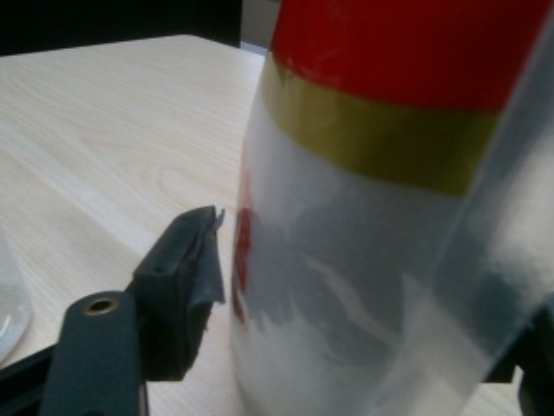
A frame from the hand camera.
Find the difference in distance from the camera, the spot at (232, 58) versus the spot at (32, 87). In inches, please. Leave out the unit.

5.7

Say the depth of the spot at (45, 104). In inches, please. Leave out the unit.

15.1

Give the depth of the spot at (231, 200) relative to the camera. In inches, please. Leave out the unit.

10.4

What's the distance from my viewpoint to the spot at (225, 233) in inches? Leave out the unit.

9.2

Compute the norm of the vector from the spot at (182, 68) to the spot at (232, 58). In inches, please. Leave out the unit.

3.5

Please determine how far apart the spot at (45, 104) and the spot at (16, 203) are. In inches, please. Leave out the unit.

7.1

